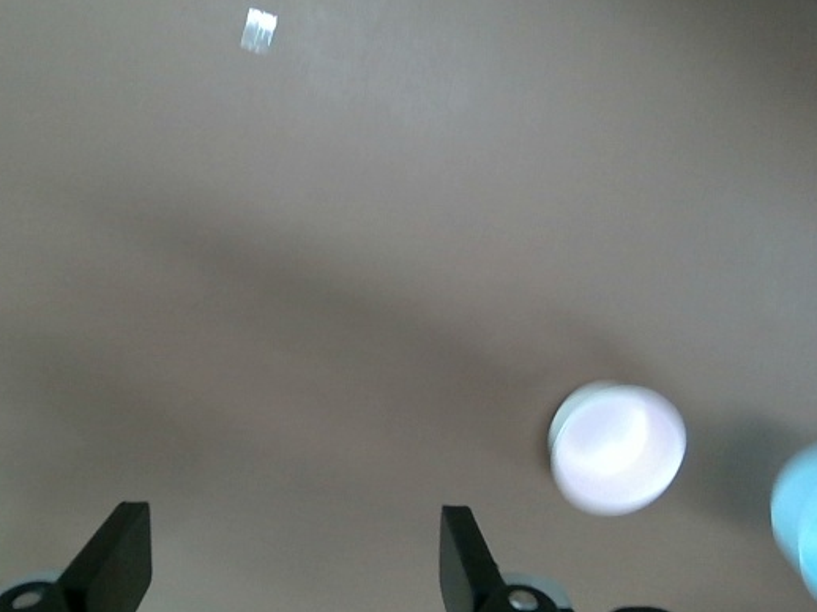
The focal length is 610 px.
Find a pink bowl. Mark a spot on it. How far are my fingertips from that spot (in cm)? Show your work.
Where the fingertips would meet: at (296, 526), depth ≈ 16.4 cm
Pink bowl: at (617, 447), depth ≈ 60.4 cm
Forward = object depth − fingertip depth = 60.4 − 16.4 = 44.0 cm
Right of the fingertips ≈ 29.1 cm
Down from the fingertips ≈ 8.8 cm
Straight-line distance = √(forward² + right² + down²) = √(44.0² + 29.1² + 8.8²) = 53.5 cm
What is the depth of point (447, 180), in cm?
54.7
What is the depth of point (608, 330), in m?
0.582
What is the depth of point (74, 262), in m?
0.566
